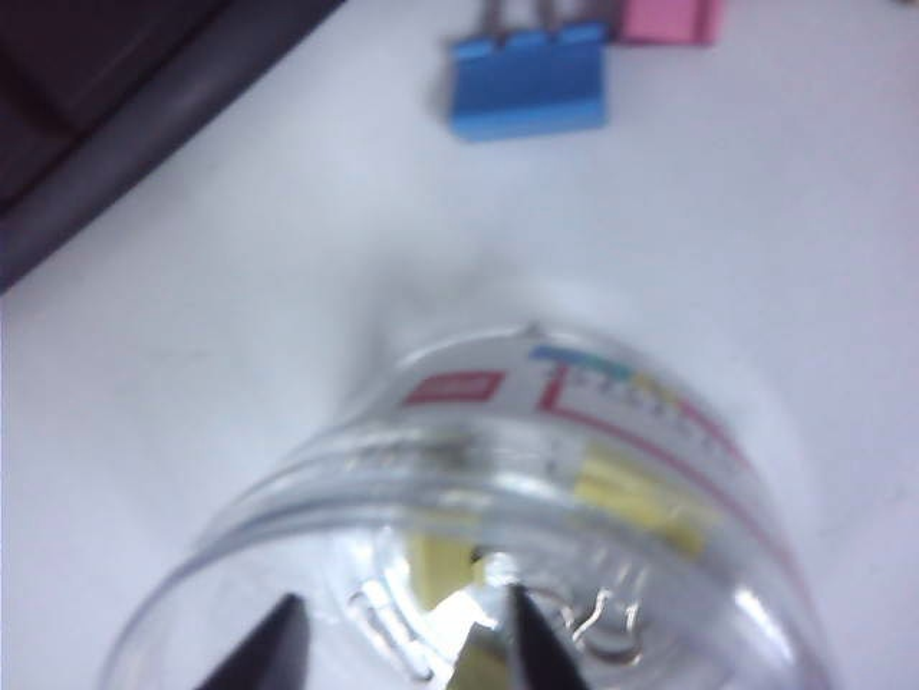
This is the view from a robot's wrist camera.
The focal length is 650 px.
**How far are you from the blue clip? Measure from the fingertips.**
3.2 inches

